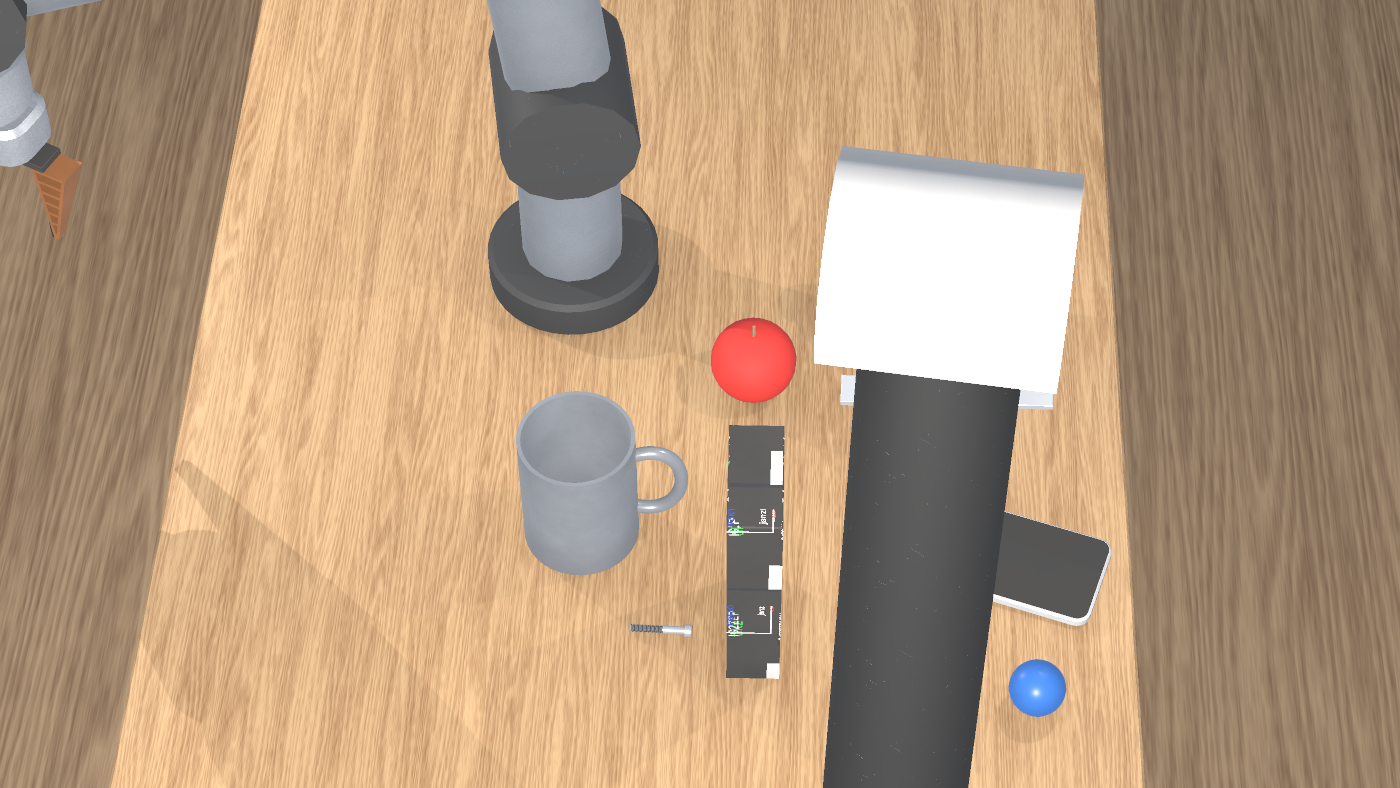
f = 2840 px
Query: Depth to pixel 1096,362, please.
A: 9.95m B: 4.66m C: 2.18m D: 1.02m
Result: C
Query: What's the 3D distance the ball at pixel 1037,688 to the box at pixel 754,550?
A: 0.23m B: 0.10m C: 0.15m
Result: A
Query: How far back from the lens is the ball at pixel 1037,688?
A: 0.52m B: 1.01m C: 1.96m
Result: C
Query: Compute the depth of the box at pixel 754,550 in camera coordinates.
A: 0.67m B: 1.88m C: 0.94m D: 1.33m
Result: B
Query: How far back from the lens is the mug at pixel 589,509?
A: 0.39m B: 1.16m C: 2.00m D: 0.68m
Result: C
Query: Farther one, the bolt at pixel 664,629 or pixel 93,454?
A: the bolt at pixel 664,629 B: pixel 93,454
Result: B
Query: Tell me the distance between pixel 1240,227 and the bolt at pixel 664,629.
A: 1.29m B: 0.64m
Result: A
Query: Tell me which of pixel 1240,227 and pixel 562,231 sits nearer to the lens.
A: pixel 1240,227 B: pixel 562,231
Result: B
